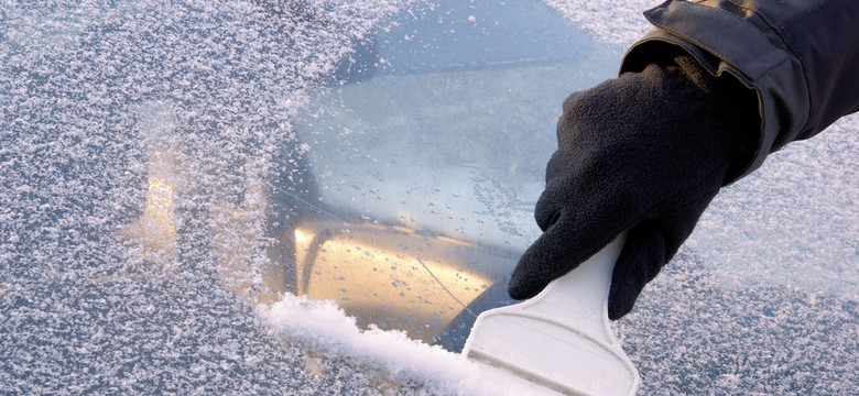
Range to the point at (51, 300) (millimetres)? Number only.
690
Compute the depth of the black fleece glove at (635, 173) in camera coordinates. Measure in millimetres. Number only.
724
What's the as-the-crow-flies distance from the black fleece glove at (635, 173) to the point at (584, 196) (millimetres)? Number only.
29
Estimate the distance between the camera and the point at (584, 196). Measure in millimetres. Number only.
727
